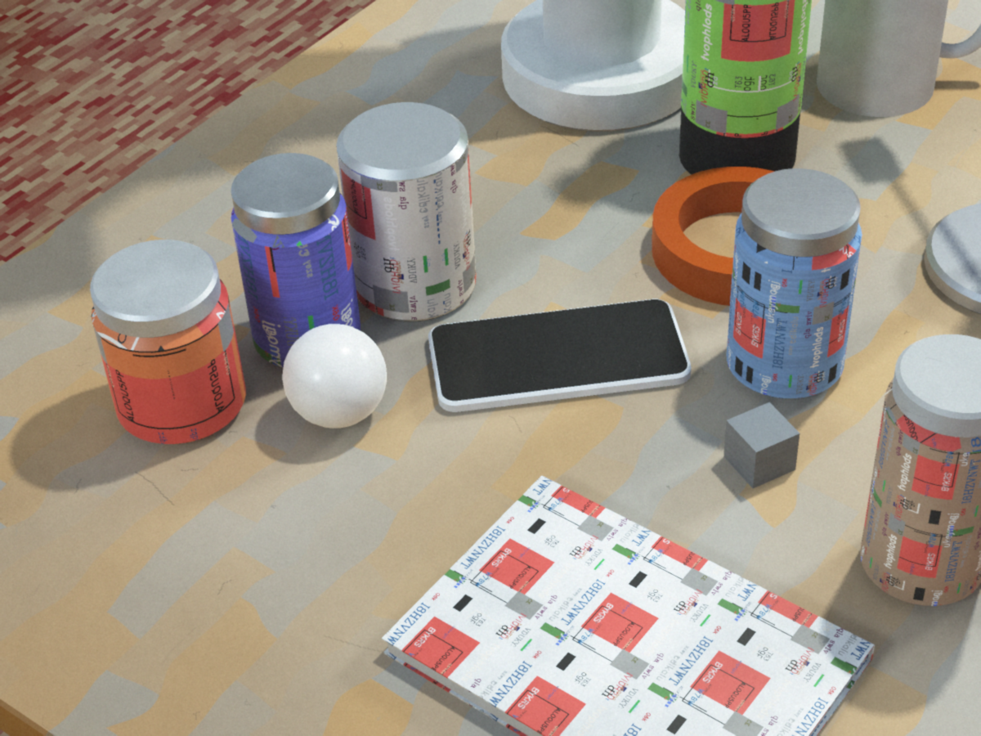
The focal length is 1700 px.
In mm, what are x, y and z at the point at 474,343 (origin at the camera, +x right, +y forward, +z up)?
(-9, 973, 14)

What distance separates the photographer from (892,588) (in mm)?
824

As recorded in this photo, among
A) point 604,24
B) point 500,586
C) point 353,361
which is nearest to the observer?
point 500,586

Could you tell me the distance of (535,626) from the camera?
2.673 feet

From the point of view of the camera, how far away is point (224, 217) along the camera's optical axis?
1.083m

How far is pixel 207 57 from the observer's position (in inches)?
115.36

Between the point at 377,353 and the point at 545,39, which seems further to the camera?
the point at 545,39

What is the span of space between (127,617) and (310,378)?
15.7 centimetres

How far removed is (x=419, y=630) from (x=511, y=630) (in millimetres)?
44

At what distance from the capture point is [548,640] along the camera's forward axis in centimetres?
80.8

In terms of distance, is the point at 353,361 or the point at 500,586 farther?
the point at 353,361

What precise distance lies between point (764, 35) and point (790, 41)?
2.1cm

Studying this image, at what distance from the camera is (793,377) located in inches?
36.27

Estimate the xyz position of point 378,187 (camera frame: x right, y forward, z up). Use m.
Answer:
(-0.061, 0.932, 0.099)

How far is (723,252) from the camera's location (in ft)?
3.404

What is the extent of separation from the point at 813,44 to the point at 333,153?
0.353 meters

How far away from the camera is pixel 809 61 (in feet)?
3.903

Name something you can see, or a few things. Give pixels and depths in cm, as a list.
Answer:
- book [620, 634]: 80.9 cm
- block [761, 445]: 87.7 cm
